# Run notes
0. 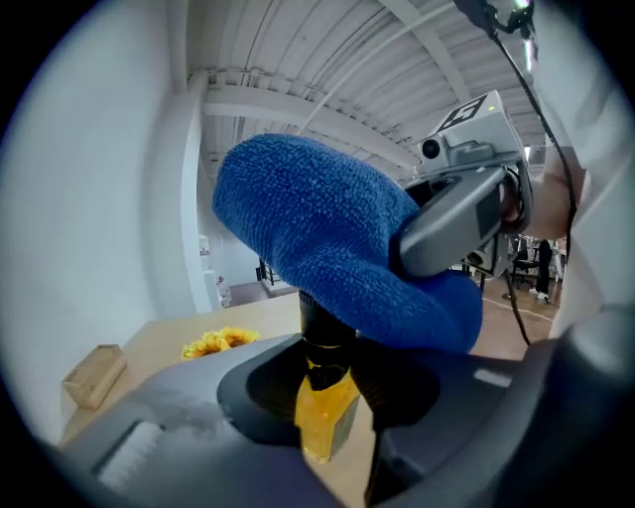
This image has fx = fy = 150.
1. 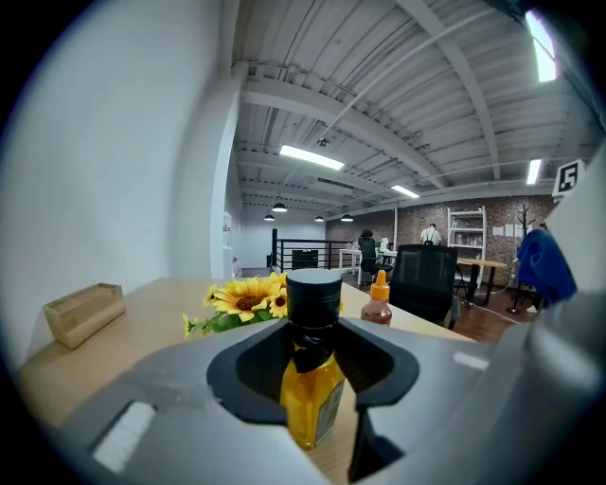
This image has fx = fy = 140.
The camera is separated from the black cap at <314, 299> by 0.09 metres.
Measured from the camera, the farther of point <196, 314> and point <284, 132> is point <284, 132>.
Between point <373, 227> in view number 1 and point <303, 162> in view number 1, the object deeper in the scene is point <373, 227> in view number 1.
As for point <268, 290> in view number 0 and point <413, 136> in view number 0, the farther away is point <268, 290> in view number 0.
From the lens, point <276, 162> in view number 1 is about 3.08 metres away.
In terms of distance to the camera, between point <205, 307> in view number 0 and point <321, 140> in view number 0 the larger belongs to point <321, 140> in view number 0.
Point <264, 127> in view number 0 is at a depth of 1.85 metres.
